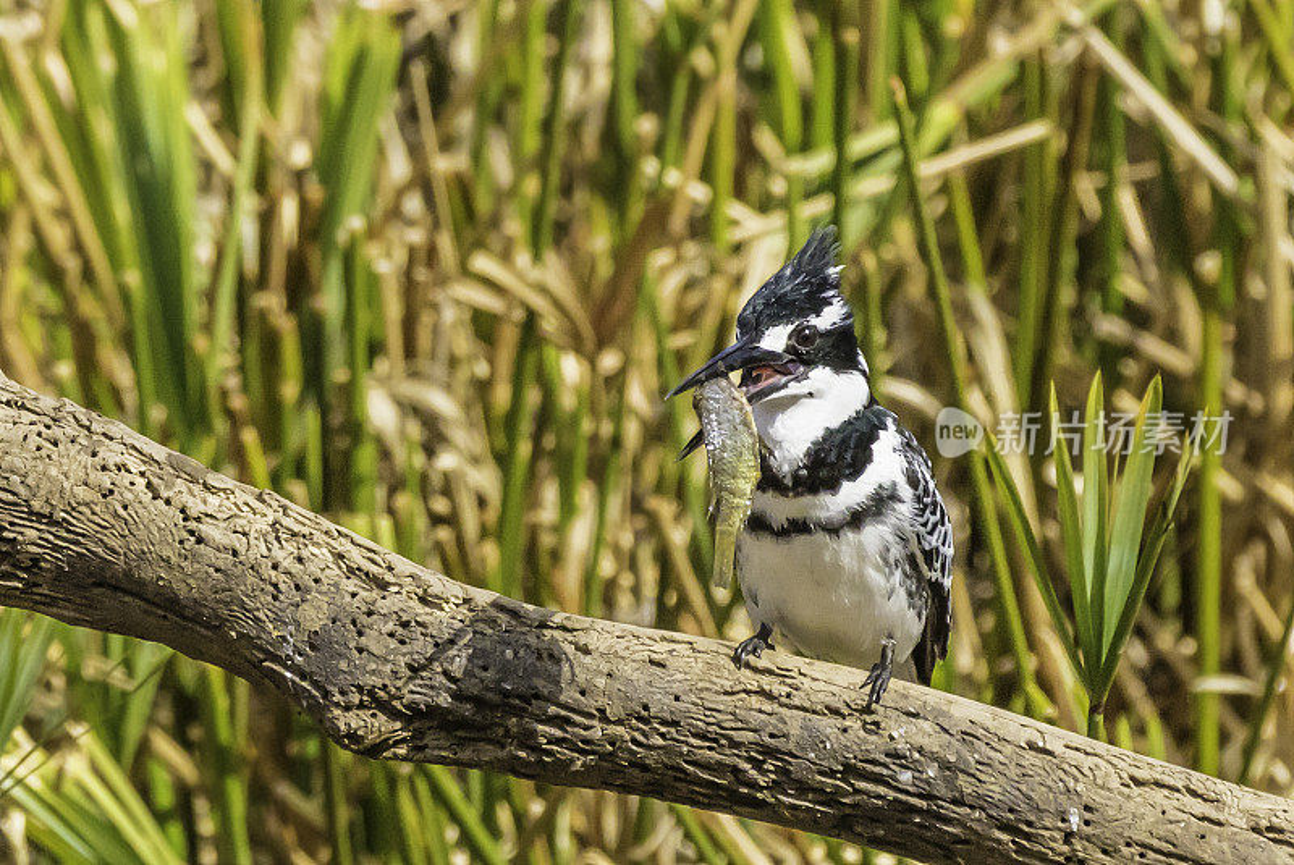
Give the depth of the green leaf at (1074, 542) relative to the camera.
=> 0.785 metres
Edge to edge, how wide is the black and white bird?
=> 0.073 metres
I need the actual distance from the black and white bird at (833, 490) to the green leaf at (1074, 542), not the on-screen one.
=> 0.105 metres
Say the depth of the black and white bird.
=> 0.845 metres
